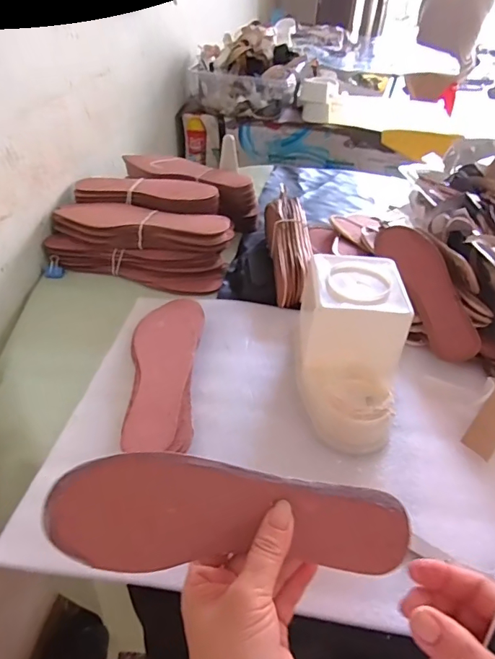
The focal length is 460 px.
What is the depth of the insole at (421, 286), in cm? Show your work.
Edge pixels: (391, 226), (470, 359)
True size ≈ 20.0 cm
Apparent size = √((470 − 391)² + (359 − 226)²) = 155 px
Distance from the camera = focal length × true size / apparent size = 460 × 20.0 / 155 = 59.4 cm
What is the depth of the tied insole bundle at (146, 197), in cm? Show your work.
Edge pixels: (74, 187), (219, 200)
True size ≈ 23.5 cm
Apparent size = √((219 − 74)² + (200 − 187)²) = 146 px
Distance from the camera = focal length × true size / apparent size = 460 × 23.5 / 146 = 74.0 cm
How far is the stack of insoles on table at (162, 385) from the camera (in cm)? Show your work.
Edge pixels: (170, 301), (155, 452)
True size ≈ 17.0 cm
Apparent size = √((170 − 155)² + (452 − 301)²) = 152 px
Distance from the camera = focal length × true size / apparent size = 460 × 17.0 / 152 = 51.4 cm
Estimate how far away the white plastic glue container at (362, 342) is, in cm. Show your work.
Edge pixels: (369, 257), (342, 452)
True size ≈ 20.9 cm
Apparent size = √((369 − 342)² + (452 − 257)²) = 197 px
Distance from the camera = focal length × true size / apparent size = 460 × 20.9 / 197 = 48.8 cm
